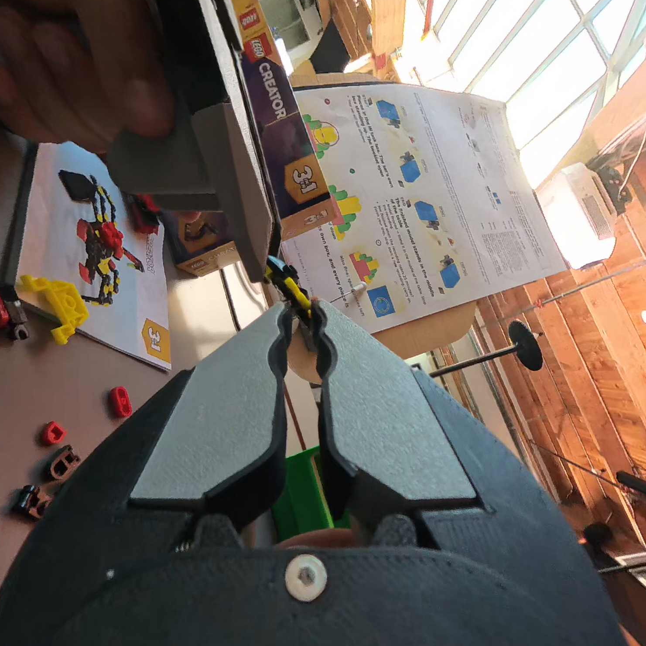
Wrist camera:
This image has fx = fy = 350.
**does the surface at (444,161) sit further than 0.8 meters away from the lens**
no

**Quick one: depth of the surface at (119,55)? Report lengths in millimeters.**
Around 119 millimeters.

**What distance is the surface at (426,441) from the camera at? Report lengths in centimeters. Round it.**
Its depth is about 8 centimeters.

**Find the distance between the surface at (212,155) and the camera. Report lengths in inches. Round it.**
Around 5 inches.

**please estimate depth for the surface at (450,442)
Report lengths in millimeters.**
That's 76 millimeters.

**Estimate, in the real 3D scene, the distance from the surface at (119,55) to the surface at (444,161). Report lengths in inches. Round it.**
approx 16 inches

